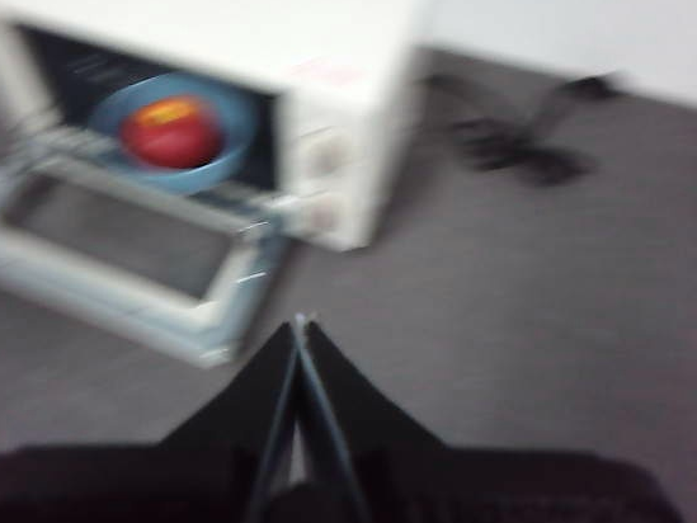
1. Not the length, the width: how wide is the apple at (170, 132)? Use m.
0.075 m.
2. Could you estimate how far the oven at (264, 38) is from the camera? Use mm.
439 mm.
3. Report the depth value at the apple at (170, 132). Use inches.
17.9 in.
